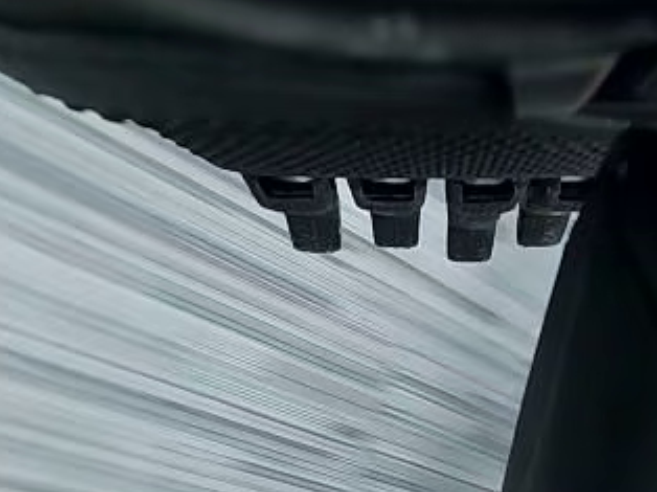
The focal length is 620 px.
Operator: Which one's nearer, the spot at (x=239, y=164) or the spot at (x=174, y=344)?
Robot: The spot at (x=239, y=164).
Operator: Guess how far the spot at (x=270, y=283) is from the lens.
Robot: 67 cm.
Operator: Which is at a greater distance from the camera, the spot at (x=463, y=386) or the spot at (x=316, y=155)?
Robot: The spot at (x=463, y=386).
